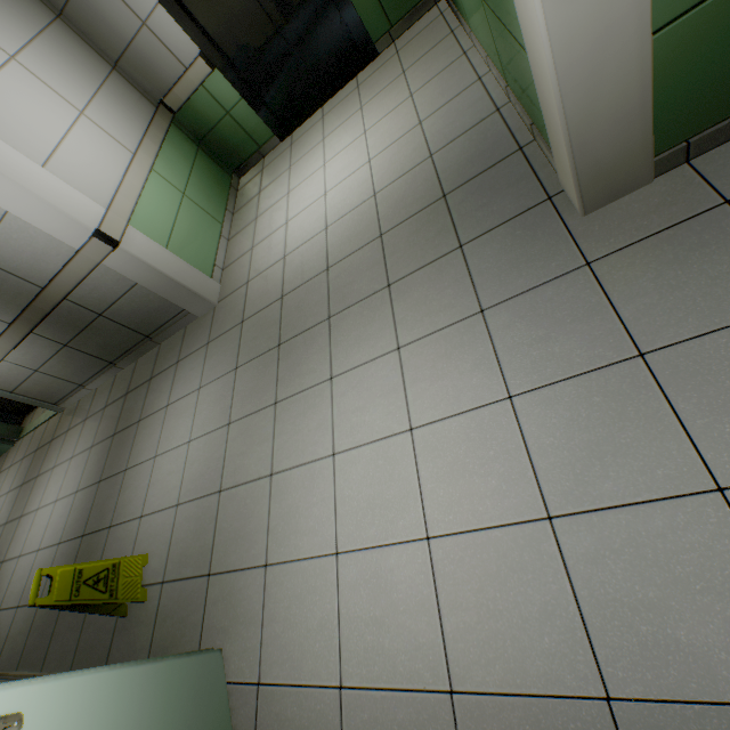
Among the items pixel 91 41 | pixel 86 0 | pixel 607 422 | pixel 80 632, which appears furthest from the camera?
pixel 91 41

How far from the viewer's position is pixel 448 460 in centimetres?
166

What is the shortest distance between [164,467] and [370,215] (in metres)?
2.67

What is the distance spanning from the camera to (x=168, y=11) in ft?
11.7

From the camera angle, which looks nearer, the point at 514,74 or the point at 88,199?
the point at 514,74

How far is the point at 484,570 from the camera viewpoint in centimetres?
140

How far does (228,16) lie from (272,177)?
1491 mm

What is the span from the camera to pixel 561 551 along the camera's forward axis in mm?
1283

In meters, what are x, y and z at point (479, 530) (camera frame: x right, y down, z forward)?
(0.46, 0.67, 1.46)

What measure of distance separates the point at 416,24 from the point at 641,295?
400 cm

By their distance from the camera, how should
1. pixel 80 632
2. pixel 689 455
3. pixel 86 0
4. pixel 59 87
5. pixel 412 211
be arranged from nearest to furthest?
1. pixel 689 455
2. pixel 412 211
3. pixel 80 632
4. pixel 59 87
5. pixel 86 0

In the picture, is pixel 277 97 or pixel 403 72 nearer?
pixel 403 72

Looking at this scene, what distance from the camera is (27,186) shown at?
266 centimetres

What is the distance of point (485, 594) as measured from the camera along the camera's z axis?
136 centimetres

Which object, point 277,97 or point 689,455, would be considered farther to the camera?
point 277,97

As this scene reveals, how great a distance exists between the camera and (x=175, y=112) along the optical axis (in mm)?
4270

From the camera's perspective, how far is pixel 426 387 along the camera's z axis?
6.20 feet

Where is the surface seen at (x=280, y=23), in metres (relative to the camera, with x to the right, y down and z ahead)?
(-0.89, -3.57, 3.81)

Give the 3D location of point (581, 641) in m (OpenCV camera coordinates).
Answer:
(0.69, 0.88, 1.16)

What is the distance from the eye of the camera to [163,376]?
382 centimetres

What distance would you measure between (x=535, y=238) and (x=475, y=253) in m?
0.32

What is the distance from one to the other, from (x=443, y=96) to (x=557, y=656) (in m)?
3.55

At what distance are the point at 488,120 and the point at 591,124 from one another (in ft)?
4.23
